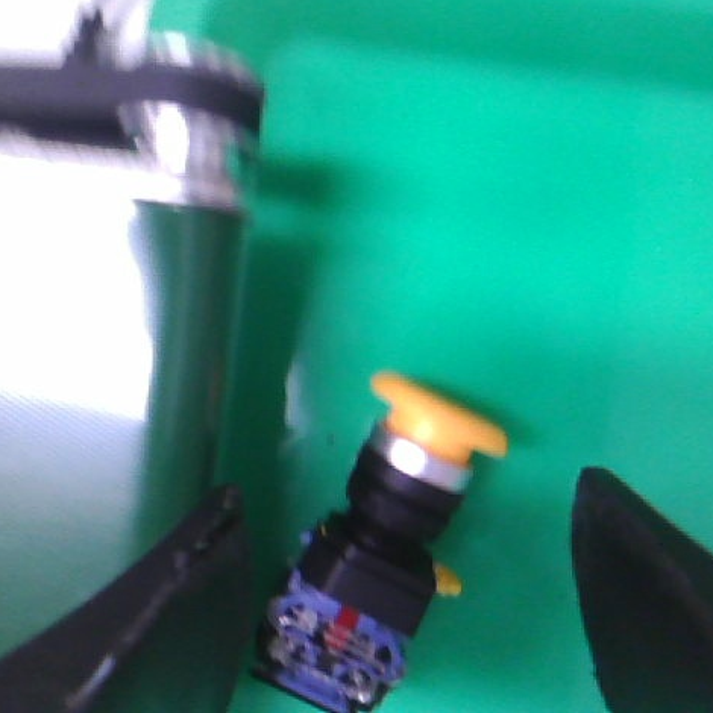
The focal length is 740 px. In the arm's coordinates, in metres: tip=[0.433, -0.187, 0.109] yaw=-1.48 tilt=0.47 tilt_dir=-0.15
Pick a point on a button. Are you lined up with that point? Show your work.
Button: pixel (386, 554)
Spot straight below the gripper: (388, 488)
Error right in the picture ≈ 0.000 m
Error up in the picture ≈ -0.015 m
Picture right, in the arm's axes = (cos(yaw), sin(yaw)) = (cos(-1.48), sin(-1.48)) = (0.091, -0.996)
Picture up, in the arm's axes = (-sin(yaw), cos(yaw)) = (0.996, 0.091)
Move = error right × picture right + error up × picture up = 0.000 × (0.091, -0.996) + (-0.015) × (0.996, 0.091) = (-0.015, -0.001) m
New position = tip + move = (0.433, -0.187) + (-0.015, -0.001) = (0.418, -0.188) m
Distance to move = √((-0.015)² + (-0.001)²) = 0.015 m
Lined up (within 0.02 m)? 0.015 < 0.02, so yes
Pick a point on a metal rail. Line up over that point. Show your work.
Metal rail: pixel (193, 149)
Spot straight below the gripper: (388, 488)
Error right in the picture ≈ -0.040 m
Error up in the picture ≈ 0.071 m
Picture right, in the arm's axes = (cos(yaw), sin(yaw)) = (cos(-1.48), sin(-1.48)) = (0.091, -0.996)
Picture up, in the arm's axes = (-sin(yaw), cos(yaw)) = (0.996, 0.091)
Move = error right × picture right + error up × picture up = -0.040 × (0.091, -0.996) + 0.071 × (0.996, 0.091) = (0.067, 0.046) m
New position = tip + move = (0.433, -0.187) + (0.067, 0.046) = (0.500, -0.141) m
Distance to move = √(0.067² + 0.046²) = 0.081 m
Lined up already (within 0.02 m)? 0.081 ≥ 0.02, so no
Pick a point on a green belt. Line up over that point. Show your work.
Green belt: pixel (606, 213)
Spot straight below the gripper: (388, 488)
Error right in the picture ≈ 0.068 m
Error up in the picture ≈ 0.075 m
Picture right, in the arm's axes = (cos(yaw), sin(yaw)) = (cos(-1.48), sin(-1.48)) = (0.091, -0.996)
Picture up, in the arm's axes = (-sin(yaw), cos(yaw)) = (0.996, 0.091)
Move = error right × picture right + error up × picture up = 0.068 × (0.091, -0.996) + 0.075 × (0.996, 0.091) = (0.081, -0.061) m
New position = tip + move = (0.433, -0.187) + (0.081, -0.061) = (0.514, -0.248) m
Distance to move = √(0.081² + (-0.061)²) = 0.101 m
Lined up already (within 0.02 m)? 0.101 ≥ 0.02, so no
